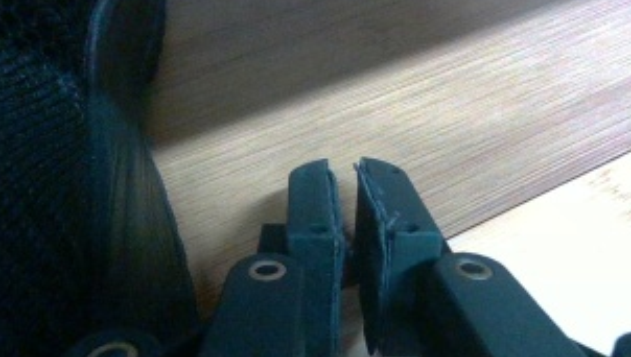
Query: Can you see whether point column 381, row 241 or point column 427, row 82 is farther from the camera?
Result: point column 427, row 82
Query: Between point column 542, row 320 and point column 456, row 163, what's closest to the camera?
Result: point column 542, row 320
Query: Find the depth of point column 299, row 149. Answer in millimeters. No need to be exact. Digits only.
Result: 129
